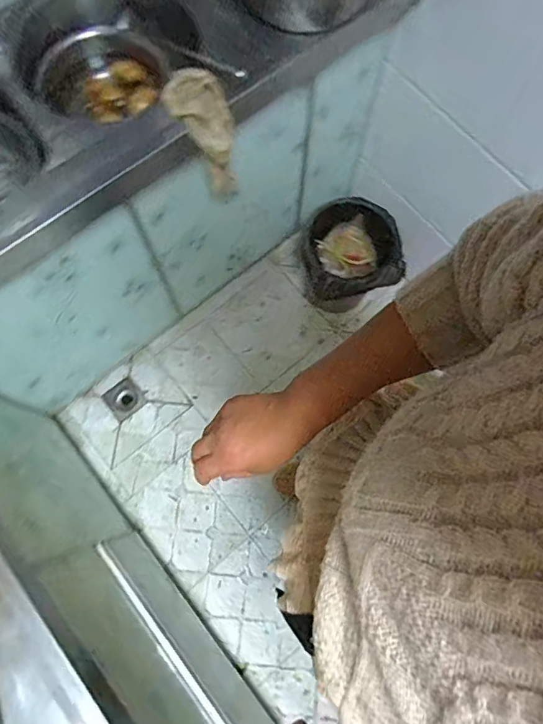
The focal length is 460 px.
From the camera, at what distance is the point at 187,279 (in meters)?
1.265

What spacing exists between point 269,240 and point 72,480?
78.8 centimetres

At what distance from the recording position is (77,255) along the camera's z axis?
0.847 meters

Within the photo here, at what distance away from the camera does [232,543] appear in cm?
129.9

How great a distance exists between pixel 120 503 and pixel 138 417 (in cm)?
24.7

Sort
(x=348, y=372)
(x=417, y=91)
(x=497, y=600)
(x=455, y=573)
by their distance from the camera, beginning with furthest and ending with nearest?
(x=417, y=91) > (x=348, y=372) > (x=455, y=573) > (x=497, y=600)

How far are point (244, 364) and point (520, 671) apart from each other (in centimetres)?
126.0

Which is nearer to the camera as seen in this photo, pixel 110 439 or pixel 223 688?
pixel 223 688

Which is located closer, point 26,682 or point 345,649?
point 345,649

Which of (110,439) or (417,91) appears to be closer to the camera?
(417,91)

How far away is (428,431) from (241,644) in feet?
3.899

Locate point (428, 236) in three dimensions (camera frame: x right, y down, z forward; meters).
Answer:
(0.425, -0.339, 1.247)

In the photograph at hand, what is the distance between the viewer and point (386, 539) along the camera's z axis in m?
0.255

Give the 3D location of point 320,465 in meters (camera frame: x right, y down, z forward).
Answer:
(0.048, 0.102, 0.457)

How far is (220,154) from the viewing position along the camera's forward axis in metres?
0.761

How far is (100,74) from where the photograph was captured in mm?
903

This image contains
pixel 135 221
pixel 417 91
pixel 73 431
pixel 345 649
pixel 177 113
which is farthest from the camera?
pixel 73 431

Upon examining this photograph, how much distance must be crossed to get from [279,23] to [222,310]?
794 mm

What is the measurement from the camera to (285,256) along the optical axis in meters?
1.506

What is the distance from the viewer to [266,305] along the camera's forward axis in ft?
4.776

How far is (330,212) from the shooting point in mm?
1301

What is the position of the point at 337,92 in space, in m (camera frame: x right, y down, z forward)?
(0.146, -0.595, 1.021)

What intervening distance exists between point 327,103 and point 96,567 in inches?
42.45
